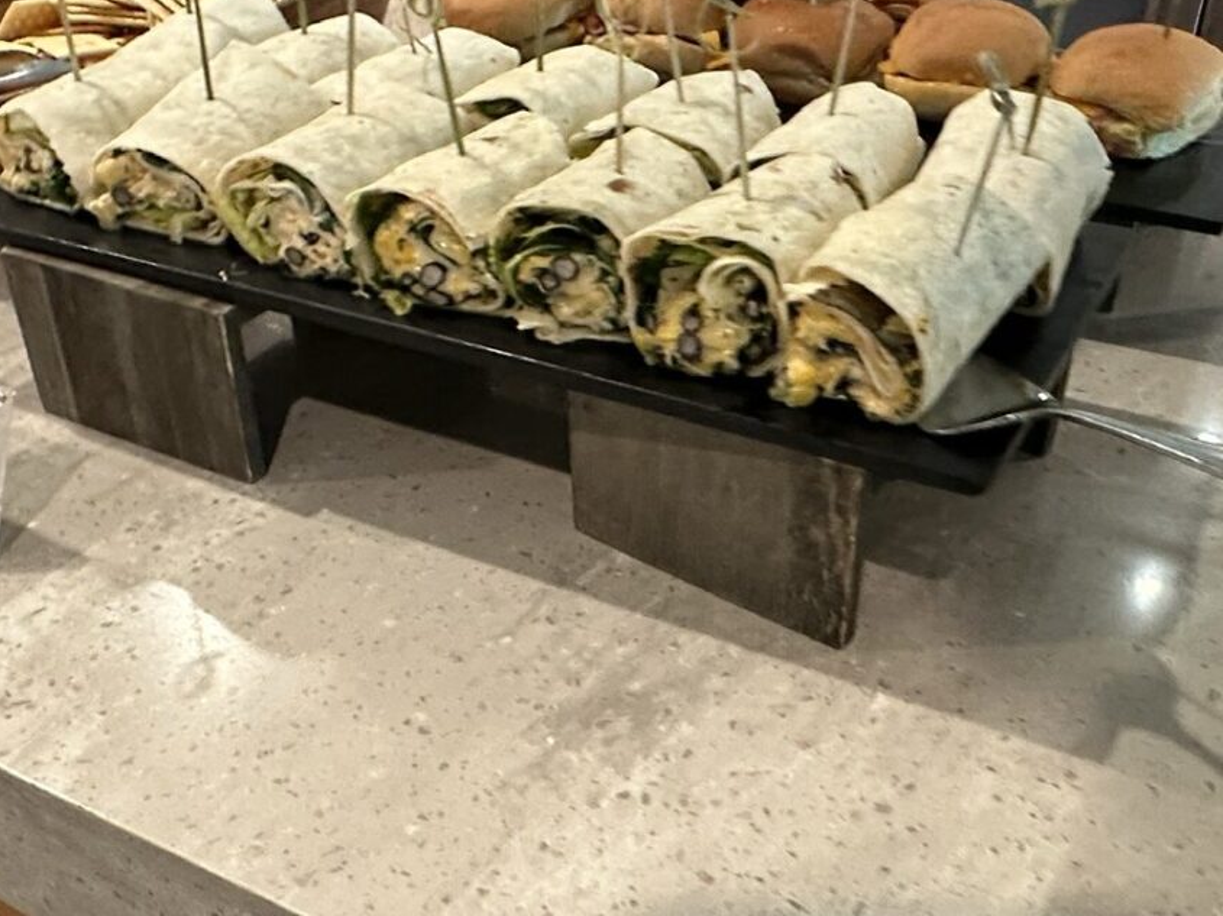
What distance is the rolled veggie wrap at pixel x=906, y=298 from the camera at in centimetres?

Around 81.1 cm

how far the surface at x=119, y=365 from the black serving tray at pixel x=575, y=358
Give it in centimetres.

Around 24.5 cm

In this picture, how far from the camera is the bamboo skewer pick at pixel x=734, y=65 in centimetres?

Around 89.7 cm

